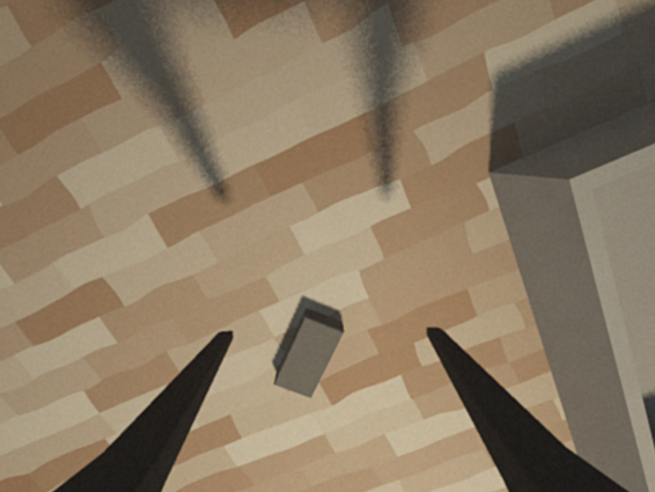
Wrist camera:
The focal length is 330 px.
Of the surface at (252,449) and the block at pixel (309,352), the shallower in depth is the block at pixel (309,352).
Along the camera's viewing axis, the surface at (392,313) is 8.0 inches out.
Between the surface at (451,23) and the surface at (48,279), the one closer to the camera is the surface at (451,23).
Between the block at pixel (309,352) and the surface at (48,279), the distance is 6.4 inches.
